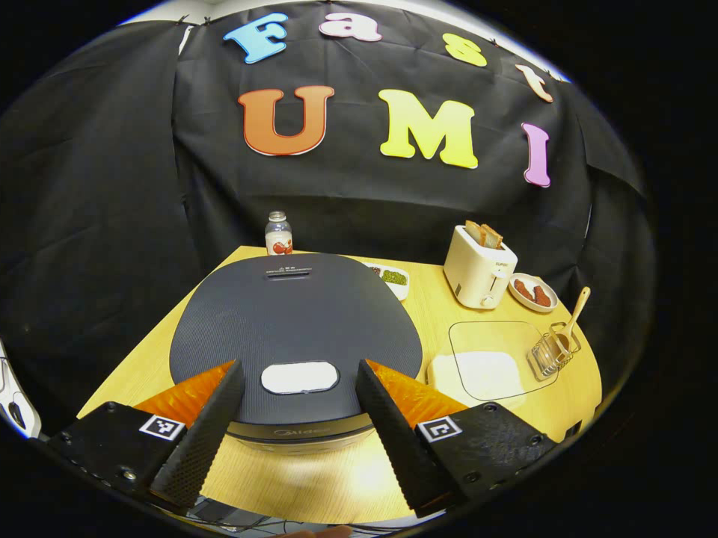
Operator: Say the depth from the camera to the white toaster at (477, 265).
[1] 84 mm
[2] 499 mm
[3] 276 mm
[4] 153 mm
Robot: [2]
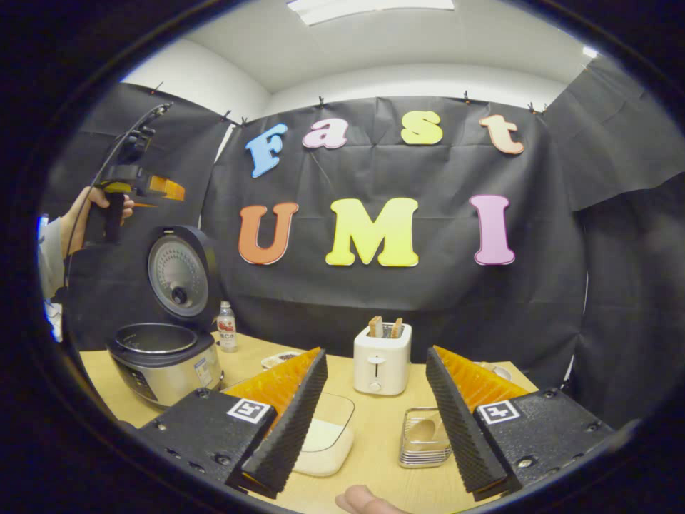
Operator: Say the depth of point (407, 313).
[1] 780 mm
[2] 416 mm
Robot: [1]
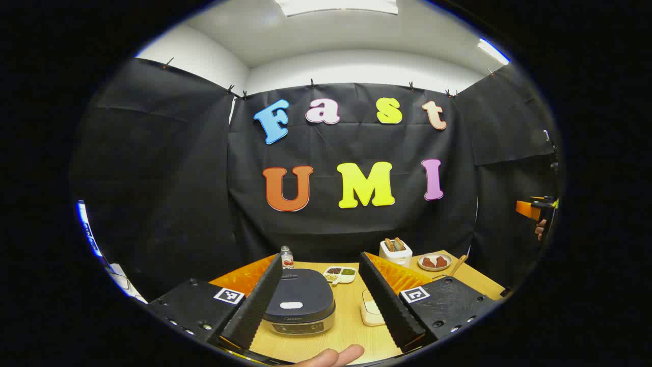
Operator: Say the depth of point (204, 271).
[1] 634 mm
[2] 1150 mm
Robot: [1]
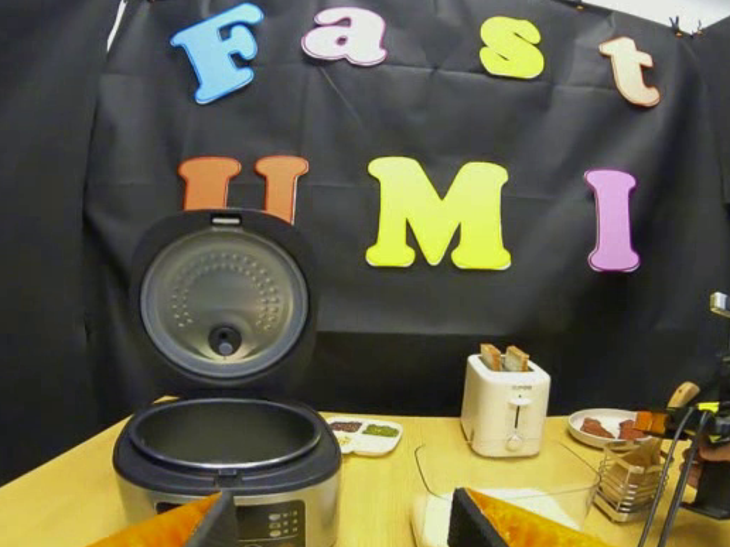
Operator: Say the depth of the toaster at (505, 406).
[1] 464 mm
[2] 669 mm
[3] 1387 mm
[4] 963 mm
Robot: [2]
